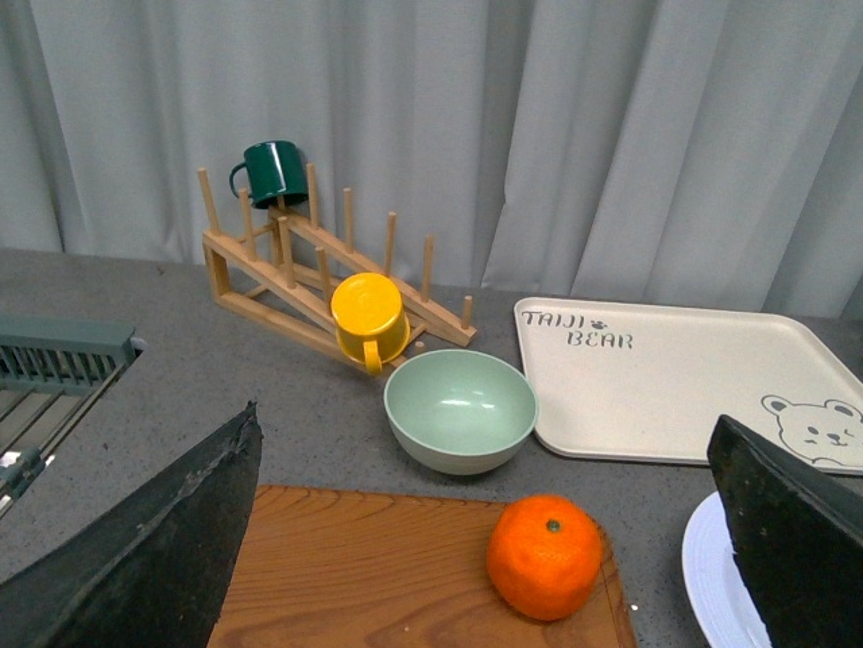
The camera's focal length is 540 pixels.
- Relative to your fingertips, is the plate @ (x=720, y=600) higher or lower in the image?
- Lower.
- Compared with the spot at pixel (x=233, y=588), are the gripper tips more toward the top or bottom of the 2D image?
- Top.
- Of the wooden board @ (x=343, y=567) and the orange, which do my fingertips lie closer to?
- The orange.
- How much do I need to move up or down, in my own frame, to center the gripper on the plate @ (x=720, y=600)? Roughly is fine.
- Down 272 millimetres.
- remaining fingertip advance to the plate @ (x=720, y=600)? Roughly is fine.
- 144 millimetres.
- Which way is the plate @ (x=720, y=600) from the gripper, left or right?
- Right.
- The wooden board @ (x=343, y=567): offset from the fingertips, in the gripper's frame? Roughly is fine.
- Left 72 millimetres; down 268 millimetres; forward 167 millimetres.
